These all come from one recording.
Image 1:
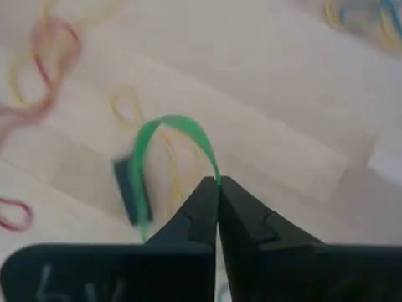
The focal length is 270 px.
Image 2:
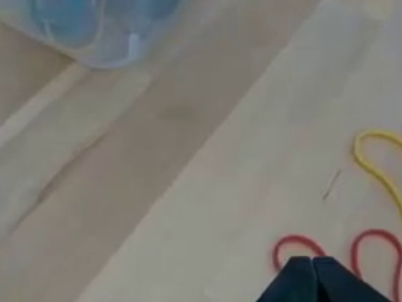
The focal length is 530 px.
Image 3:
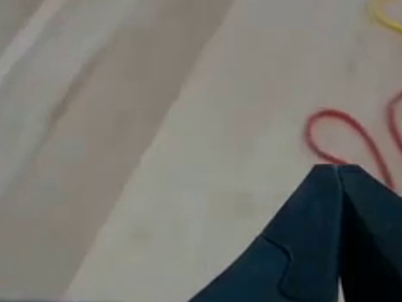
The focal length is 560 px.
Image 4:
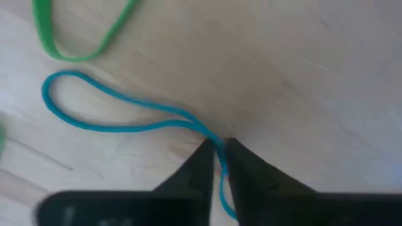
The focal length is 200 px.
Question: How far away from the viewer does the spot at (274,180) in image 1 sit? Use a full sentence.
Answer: The distance between the lens and the spot at (274,180) in image 1 is 0.246 m.

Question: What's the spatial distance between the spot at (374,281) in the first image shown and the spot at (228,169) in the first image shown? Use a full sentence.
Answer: The spot at (228,169) in the first image shown lies at a distance from the spot at (374,281) in the first image shown of about 0.207 m.

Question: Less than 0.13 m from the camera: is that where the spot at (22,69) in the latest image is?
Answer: yep

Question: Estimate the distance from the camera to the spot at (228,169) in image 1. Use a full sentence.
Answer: The distance between the lens and the spot at (228,169) in image 1 is 0.243 m.

